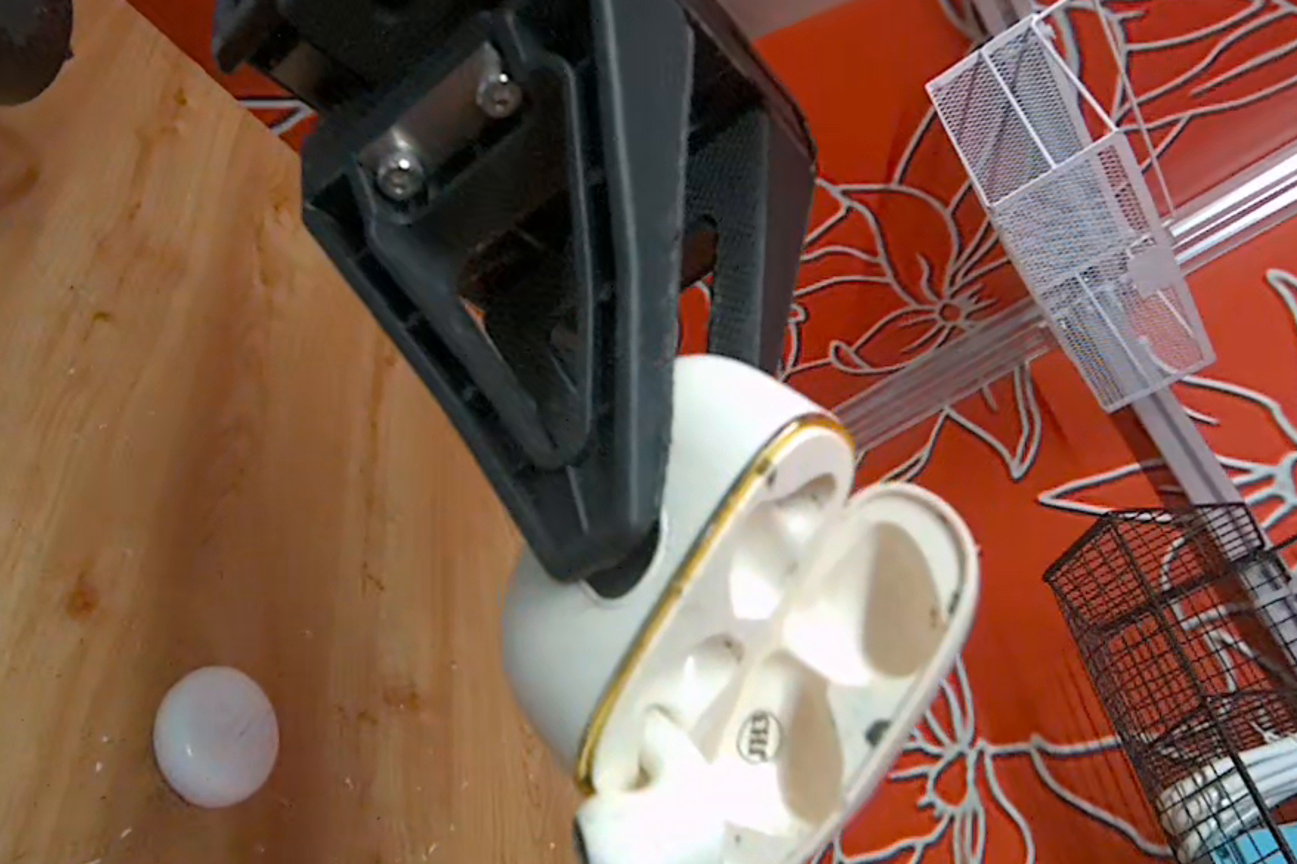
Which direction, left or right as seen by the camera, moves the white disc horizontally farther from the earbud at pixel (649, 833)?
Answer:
left
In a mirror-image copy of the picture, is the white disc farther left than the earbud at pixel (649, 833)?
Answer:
no
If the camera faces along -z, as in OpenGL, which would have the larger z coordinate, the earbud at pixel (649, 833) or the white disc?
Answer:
the earbud
